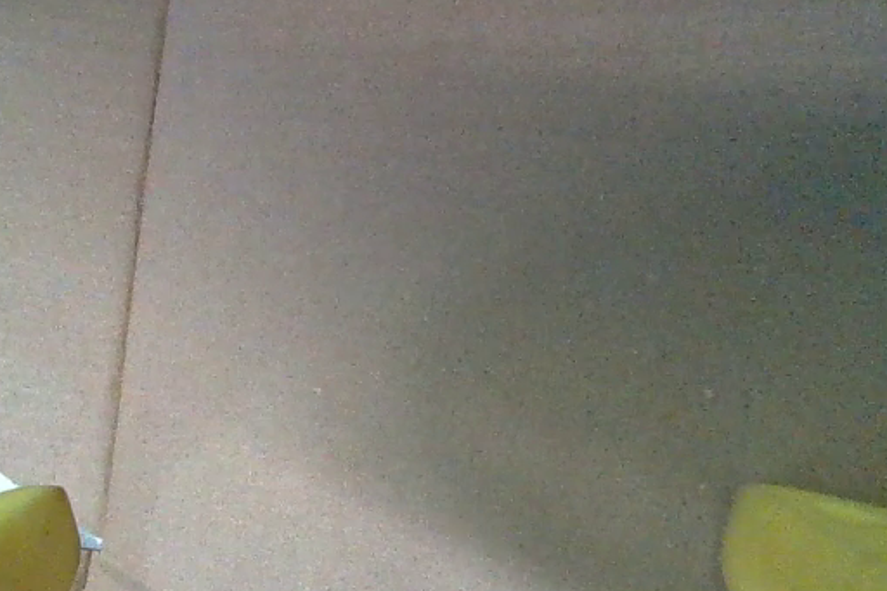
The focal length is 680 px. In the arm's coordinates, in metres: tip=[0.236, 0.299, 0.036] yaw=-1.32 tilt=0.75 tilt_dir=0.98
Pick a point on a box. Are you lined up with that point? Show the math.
Box: pixel (437, 215)
Going straight down, the gripper lands at: (488, 480)
Gap right in the picture ~ -0.008 m
Gap up in the picture ~ 0.046 m
Picture right, in the arm's axes = (cos(yaw), sin(yaw)) = (cos(-1.32), sin(-1.32)) = (0.248, -0.969)
Picture up, in the arm's axes = (-sin(yaw), cos(yaw)) = (0.969, 0.248)
Move = gap right * picture right + gap up * picture up = -0.008 * (0.248, -0.969) + 0.046 * (0.969, 0.248) = (0.043, 0.019) m
Target = tip + move = (0.236, 0.299) + (0.043, 0.019) = (0.279, 0.318) m
Length of the move = sqrt(0.043**2 + 0.019**2) = 0.047 m
Lined up (within 0.02 m)? 0.047 >= 0.02, so no
